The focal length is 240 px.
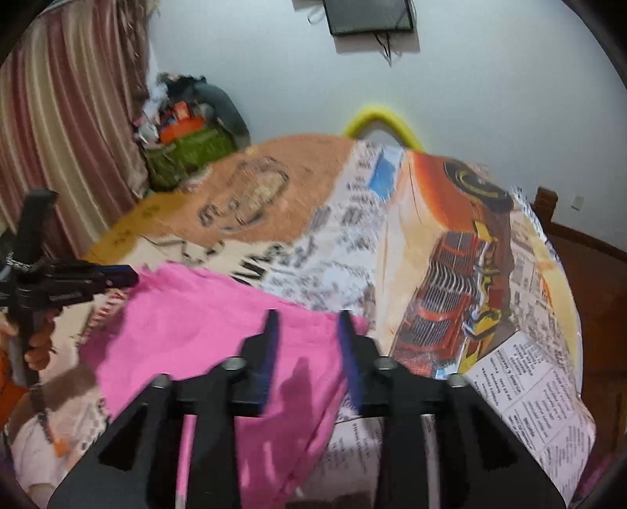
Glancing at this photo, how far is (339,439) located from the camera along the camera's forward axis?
0.121 m

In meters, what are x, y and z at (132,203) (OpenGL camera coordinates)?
(-1.193, 0.389, -1.302)

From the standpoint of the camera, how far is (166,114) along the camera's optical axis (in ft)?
4.044

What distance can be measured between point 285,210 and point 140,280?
25.5cm

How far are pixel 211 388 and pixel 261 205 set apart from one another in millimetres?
417

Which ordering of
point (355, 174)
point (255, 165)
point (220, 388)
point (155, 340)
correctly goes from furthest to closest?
point (255, 165), point (355, 174), point (155, 340), point (220, 388)

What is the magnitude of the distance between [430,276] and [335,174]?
32.2 cm

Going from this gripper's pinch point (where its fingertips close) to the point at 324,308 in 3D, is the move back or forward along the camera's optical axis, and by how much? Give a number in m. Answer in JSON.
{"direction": "forward", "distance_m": 0.078}

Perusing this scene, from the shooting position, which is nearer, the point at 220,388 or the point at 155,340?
the point at 220,388

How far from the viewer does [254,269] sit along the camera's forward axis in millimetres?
283

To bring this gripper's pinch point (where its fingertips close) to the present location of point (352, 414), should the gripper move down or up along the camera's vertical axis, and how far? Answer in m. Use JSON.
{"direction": "down", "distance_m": 0.066}

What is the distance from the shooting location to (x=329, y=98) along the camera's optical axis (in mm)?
1060

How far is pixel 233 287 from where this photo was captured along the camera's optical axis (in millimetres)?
221

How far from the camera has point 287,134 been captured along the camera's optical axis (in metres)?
1.317

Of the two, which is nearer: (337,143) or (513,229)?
(513,229)

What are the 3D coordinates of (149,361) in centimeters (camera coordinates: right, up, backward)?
(-14.1, -9.0, -16.8)

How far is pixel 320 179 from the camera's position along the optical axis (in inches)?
17.90

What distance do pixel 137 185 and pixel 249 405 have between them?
1.819m

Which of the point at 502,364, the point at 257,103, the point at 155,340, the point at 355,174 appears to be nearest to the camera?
the point at 502,364

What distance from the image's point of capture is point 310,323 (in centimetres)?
18.3

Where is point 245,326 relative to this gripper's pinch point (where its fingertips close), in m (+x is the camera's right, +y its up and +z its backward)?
(-0.050, -0.017, -0.056)

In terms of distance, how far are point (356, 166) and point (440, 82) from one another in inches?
33.49

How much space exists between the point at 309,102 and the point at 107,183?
137.0 cm

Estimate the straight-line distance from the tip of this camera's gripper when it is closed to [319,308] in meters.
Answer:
0.082

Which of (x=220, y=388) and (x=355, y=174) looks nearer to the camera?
(x=220, y=388)

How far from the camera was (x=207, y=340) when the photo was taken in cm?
17.8

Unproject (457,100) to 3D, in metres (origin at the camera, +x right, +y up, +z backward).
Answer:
(0.696, 0.738, -0.768)
